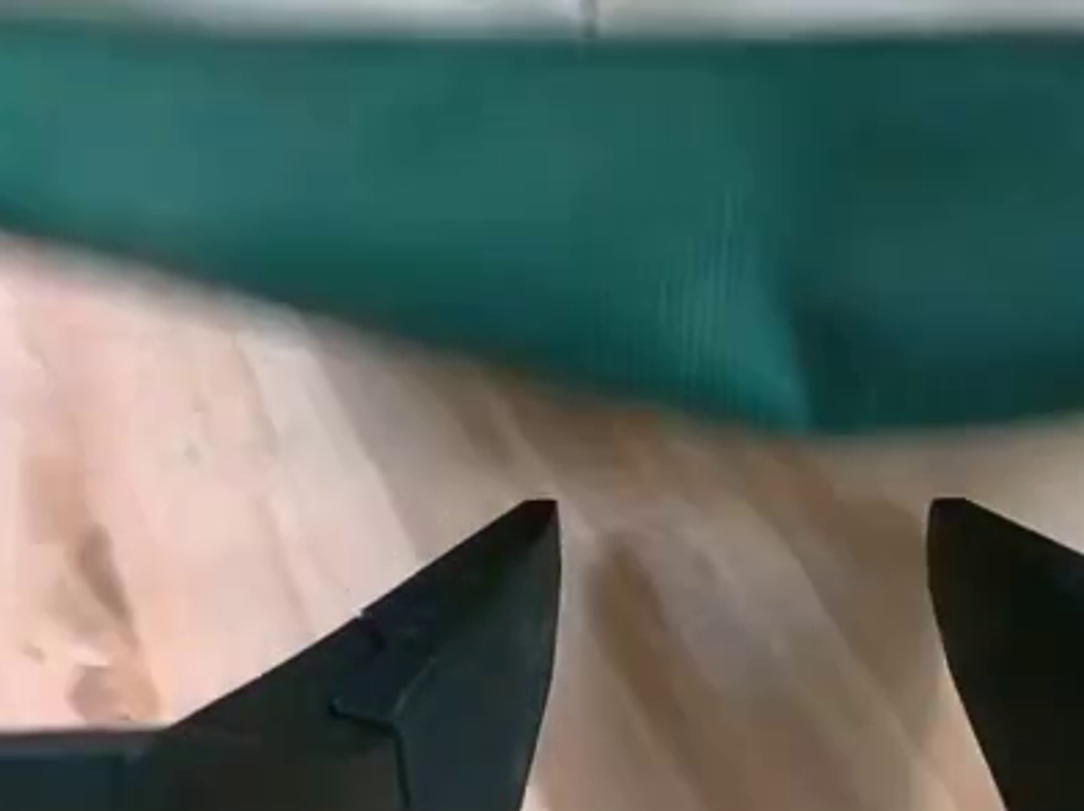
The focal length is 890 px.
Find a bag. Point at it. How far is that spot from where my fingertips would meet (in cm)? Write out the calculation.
Where the fingertips would meet: pixel (761, 530), depth: about 10.9 cm
Bag: pixel (686, 213), depth: about 11.9 cm
Ahead = object depth - fingertip depth = 11.9 - 10.9 = 1.0 cm
Right of the fingertips: about -0.9 cm
Down from the fingertips: about -4.1 cm
Total distance = sqrt(ahead^2 + right^2 + down^2) = sqrt(1.0^2 + (-0.9)^2 + (-4.1)^2) = 4.3 cm
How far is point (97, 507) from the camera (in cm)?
14.2
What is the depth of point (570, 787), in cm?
11.6
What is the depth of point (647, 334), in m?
0.119
